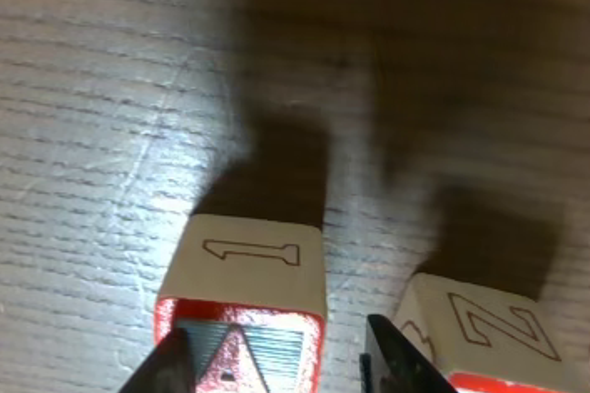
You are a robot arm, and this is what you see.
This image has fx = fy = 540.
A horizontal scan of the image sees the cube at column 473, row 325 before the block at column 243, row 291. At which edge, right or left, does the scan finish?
left
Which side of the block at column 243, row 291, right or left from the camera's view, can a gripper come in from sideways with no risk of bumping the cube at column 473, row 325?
left
